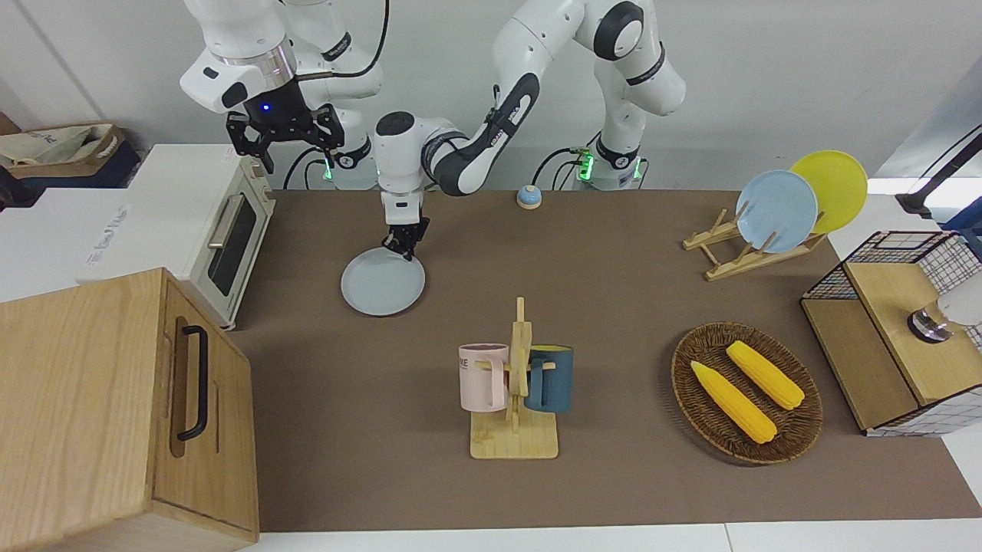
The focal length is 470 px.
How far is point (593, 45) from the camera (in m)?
0.888
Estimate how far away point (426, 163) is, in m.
0.890
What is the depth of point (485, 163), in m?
0.856
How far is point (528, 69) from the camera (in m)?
0.826
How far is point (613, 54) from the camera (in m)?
0.881
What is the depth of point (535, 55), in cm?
82.8
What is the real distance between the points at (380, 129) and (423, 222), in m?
0.275
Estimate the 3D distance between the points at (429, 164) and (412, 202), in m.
0.084
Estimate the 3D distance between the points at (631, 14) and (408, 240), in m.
0.614
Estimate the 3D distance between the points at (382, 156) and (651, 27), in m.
0.621
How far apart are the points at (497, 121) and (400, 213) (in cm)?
25.0
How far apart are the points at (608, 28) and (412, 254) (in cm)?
60.9
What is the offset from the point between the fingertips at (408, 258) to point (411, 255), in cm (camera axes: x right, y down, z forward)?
0.9, -0.7, -1.3
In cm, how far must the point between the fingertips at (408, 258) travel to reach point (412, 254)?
2.2
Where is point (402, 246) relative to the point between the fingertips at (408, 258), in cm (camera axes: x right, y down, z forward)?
-0.6, -2.6, -4.6
